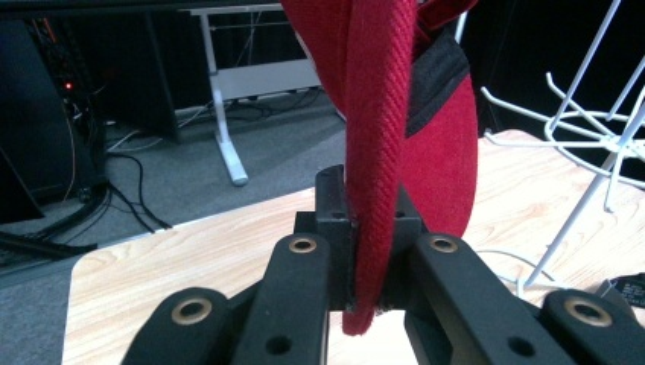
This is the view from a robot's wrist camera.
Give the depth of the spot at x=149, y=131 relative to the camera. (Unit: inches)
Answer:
62.6 in, roughly.
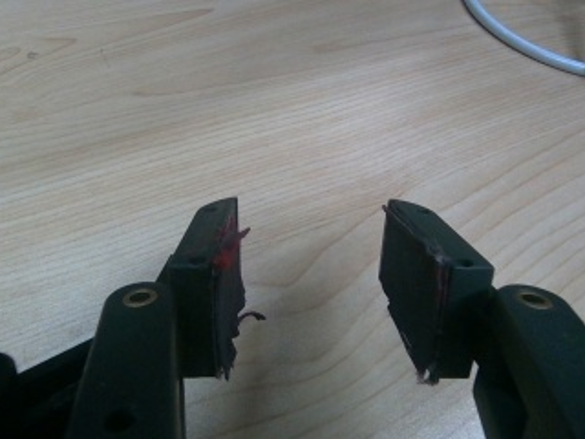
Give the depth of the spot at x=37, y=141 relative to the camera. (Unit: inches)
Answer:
6.1 in, roughly.
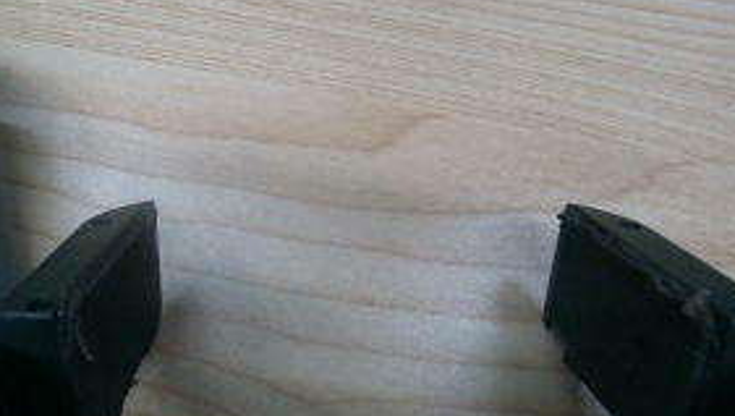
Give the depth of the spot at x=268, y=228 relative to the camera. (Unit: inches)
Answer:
4.6 in, roughly.
